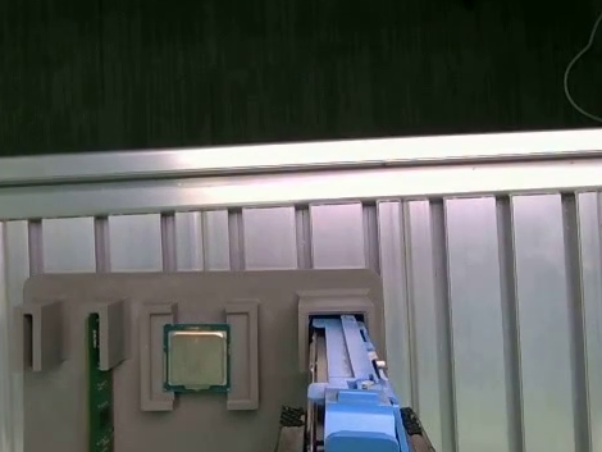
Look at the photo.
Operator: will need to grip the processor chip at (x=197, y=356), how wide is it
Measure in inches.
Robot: My estimate is 1.4 in.
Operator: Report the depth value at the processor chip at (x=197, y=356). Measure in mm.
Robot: About 277 mm from the camera.
